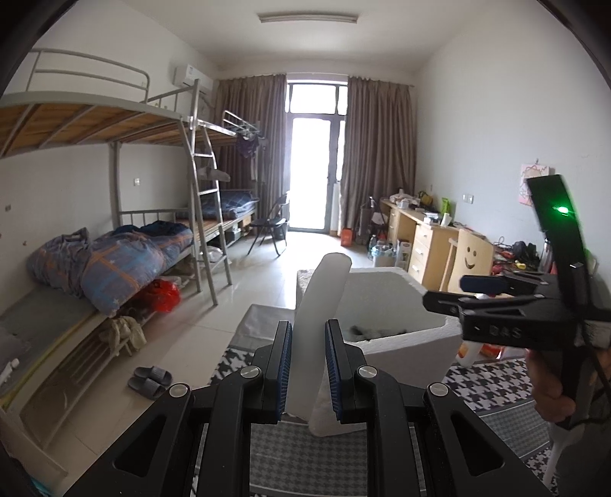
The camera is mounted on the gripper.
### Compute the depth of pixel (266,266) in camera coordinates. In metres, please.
2.63 metres

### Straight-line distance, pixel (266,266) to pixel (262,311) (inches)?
84 inches

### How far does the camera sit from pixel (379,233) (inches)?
121 inches

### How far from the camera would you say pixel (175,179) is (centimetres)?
273 centimetres

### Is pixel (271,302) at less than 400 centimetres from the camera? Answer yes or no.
yes

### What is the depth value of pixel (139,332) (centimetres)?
120 centimetres

